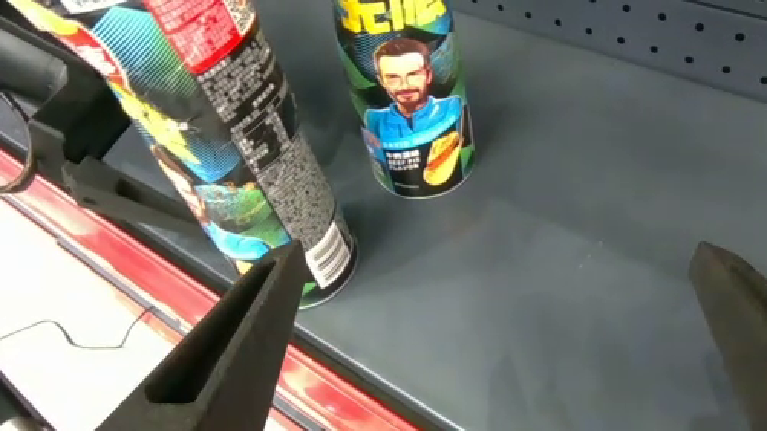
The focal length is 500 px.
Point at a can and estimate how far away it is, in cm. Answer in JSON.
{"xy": [395, 32], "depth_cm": 22.4}
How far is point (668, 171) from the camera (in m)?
0.29
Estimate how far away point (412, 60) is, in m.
0.23
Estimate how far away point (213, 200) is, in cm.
19.2
